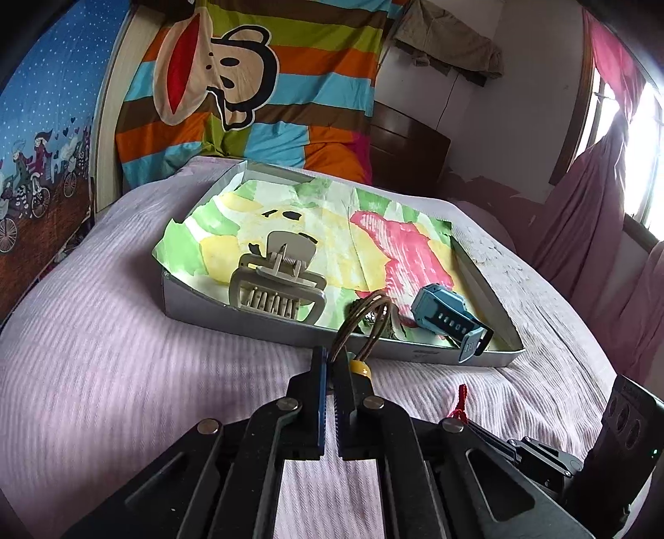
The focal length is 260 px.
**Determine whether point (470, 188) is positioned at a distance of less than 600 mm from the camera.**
no

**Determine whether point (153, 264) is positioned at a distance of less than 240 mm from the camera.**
yes

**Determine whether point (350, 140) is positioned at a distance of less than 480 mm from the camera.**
no

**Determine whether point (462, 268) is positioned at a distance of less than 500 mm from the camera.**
yes

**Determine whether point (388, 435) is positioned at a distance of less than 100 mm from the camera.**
yes

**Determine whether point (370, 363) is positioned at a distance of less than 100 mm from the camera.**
no

